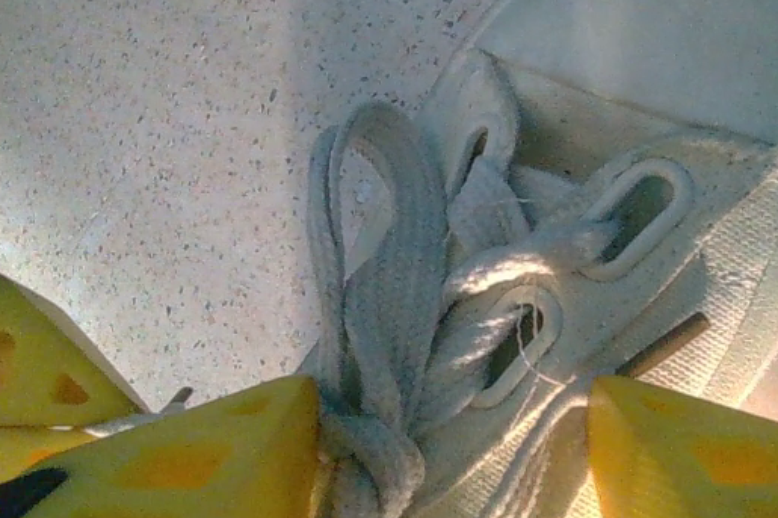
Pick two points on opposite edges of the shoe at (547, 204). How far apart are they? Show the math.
Physical size ≈ 8.7 cm
Endpoints: (434, 88), (739, 400)
Apparent size = √((739 - 434)² + (400 - 88)²) = 436 px
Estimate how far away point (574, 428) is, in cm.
9.5
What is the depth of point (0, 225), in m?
0.360
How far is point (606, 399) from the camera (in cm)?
8.4
